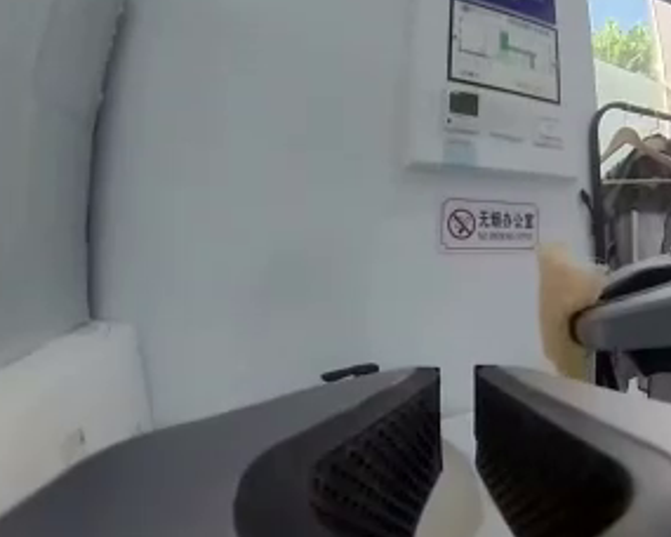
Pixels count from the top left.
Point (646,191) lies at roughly 709 millimetres from the camera.
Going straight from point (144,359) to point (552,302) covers 702 millimetres.
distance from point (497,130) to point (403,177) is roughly 229 millimetres
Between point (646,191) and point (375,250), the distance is 778 millimetres.
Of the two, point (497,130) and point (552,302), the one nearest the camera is point (552,302).
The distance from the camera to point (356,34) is 633 millimetres.
